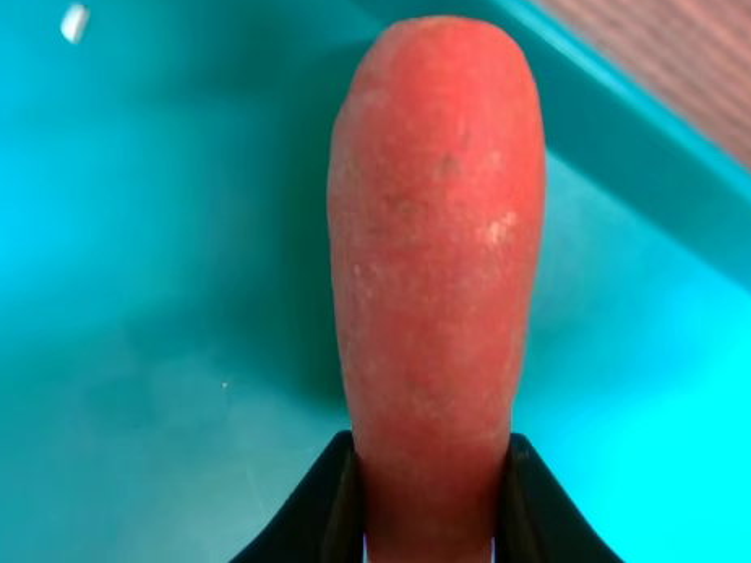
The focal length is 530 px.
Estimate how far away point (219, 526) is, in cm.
11.2
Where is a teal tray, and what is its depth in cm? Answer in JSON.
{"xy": [106, 304], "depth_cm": 10.0}
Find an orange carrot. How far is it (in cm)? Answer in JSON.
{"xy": [437, 237], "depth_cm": 7.0}
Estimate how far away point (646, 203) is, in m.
0.110
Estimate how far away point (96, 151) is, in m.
0.094
